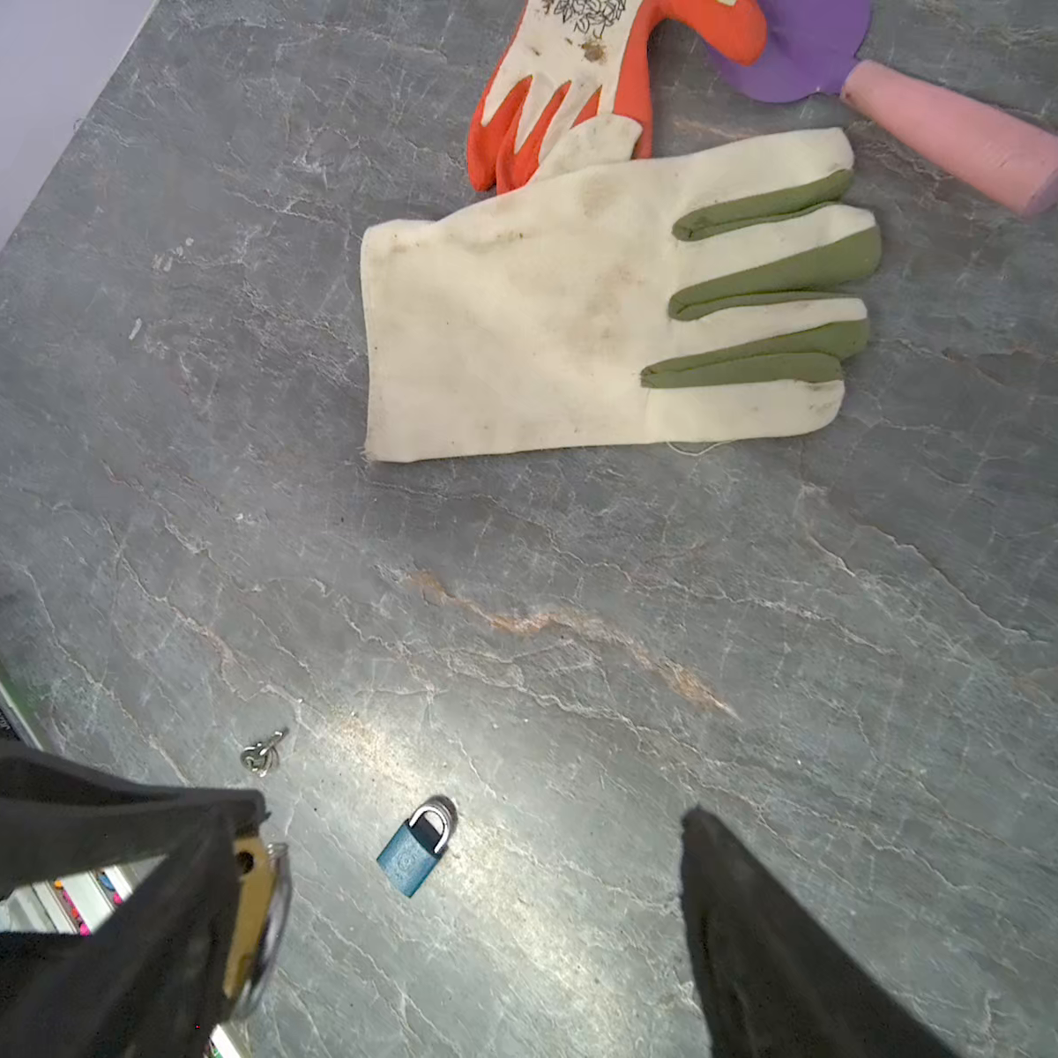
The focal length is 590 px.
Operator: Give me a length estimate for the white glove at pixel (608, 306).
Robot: About 0.255 meters, I think.
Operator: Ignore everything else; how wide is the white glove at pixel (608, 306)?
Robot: I'd say 0.157 meters.
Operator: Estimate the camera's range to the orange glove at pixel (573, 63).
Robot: Depth: 0.320 meters.
